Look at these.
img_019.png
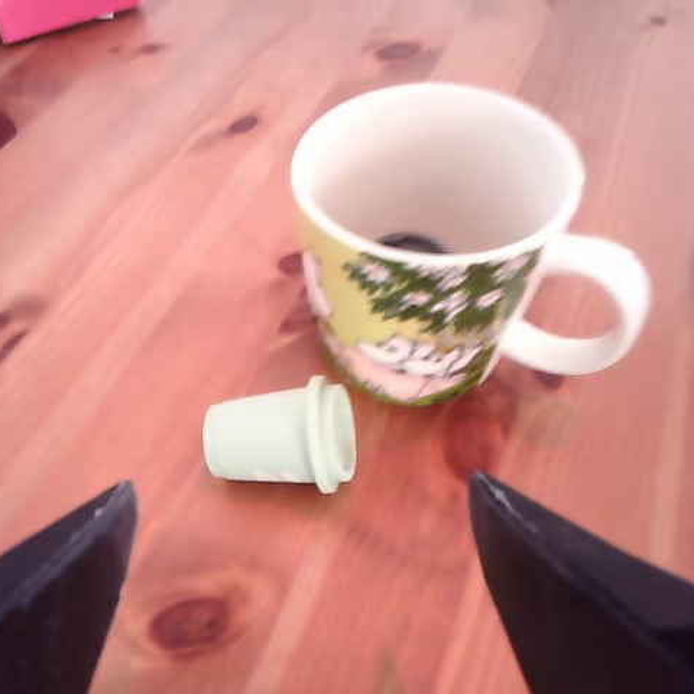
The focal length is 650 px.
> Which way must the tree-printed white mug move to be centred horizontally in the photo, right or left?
left
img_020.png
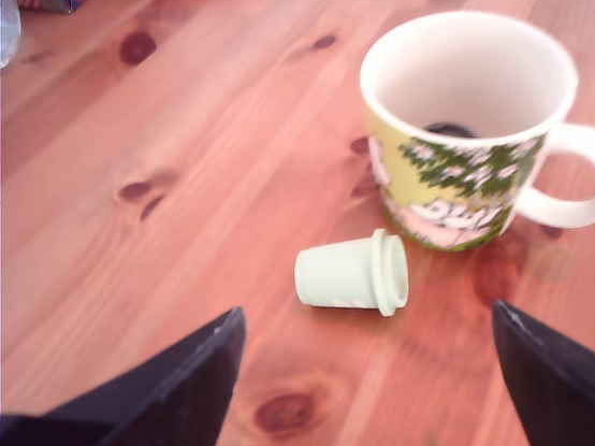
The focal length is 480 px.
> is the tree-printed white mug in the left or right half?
right
